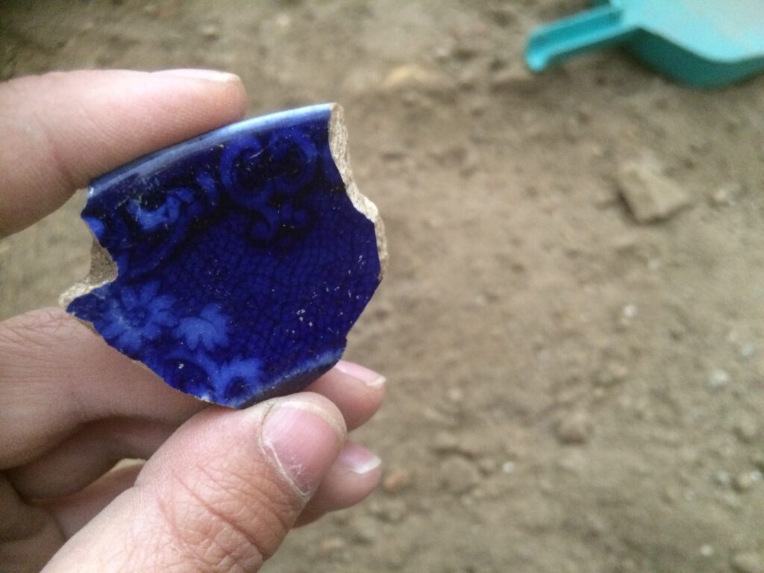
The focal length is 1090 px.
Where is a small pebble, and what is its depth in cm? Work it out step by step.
Position in the image: (650, 190)
Edge pixels: (623, 163), (674, 214)
Size in pixels = √((674 - 623)² + (214 - 163)²) = 72 px
Real size ≈ 4.8 cm
Depth = focal length · real size / size in pixels = 1090 · 4.8 / 72 = 72.7 cm
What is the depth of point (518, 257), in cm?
71.4
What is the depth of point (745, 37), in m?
0.770
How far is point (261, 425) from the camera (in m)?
0.495
